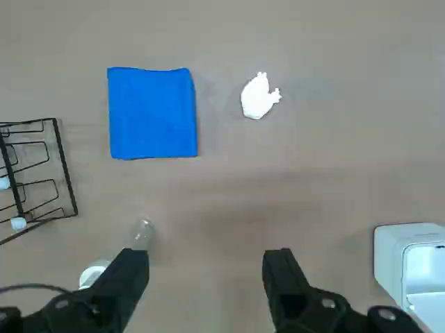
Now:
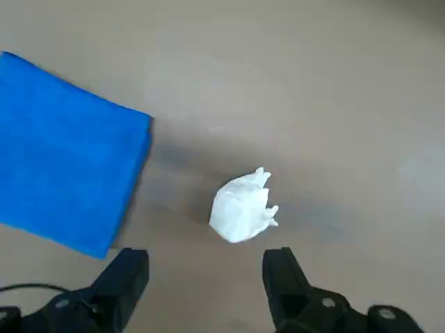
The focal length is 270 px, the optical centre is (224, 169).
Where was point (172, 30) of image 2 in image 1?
[180, 20]
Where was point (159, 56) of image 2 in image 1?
[179, 37]
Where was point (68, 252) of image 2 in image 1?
[175, 168]
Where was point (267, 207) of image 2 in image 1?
[271, 91]
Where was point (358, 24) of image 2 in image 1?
out of view
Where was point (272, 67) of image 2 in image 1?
[241, 13]
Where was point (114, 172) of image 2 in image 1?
[182, 106]
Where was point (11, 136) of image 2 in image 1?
[126, 109]
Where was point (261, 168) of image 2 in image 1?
[260, 72]
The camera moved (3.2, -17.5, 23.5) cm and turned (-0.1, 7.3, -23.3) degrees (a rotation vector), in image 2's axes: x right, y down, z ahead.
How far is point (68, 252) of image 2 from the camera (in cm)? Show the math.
In image 1: (175, 168)
Lens distortion: small
With the camera's turn undone = (175, 168) rotated by (0.1, -7.3, 23.3) degrees = (144, 141)
Disparity in y = 141 - 252 = -111 px
Pixels from centre = 141 - 169 = -28 px
Depth = (focal length · move down - pixels from centre · move ahead) / disparity = (270 · (-17.5) - (-28) · 23.5) / (-111) = (-4725 - (-658)) / (-111) = -4067 / (-111) = 36.6 cm
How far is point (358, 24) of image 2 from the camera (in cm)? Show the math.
In image 1: out of view, so can't triangulate
Estimated depth ≈ 32.8 cm
